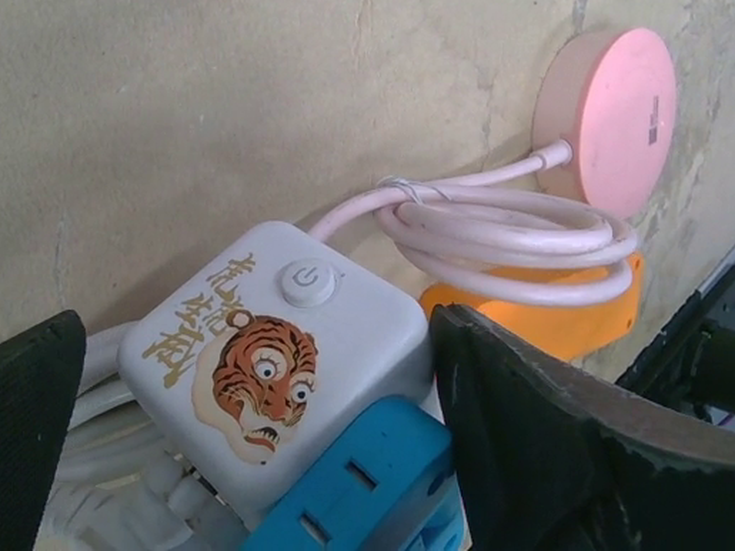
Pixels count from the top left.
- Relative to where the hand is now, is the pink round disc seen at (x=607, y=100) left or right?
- Right for the pink round disc seen at (x=607, y=100).
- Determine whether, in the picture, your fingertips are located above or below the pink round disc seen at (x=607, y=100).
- In the picture, the fingertips are below the pink round disc seen at (x=607, y=100).
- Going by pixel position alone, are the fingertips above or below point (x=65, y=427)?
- The fingertips appear above point (x=65, y=427) in the shot.
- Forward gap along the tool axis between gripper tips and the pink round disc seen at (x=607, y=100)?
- 6.4 in from the fingertips.
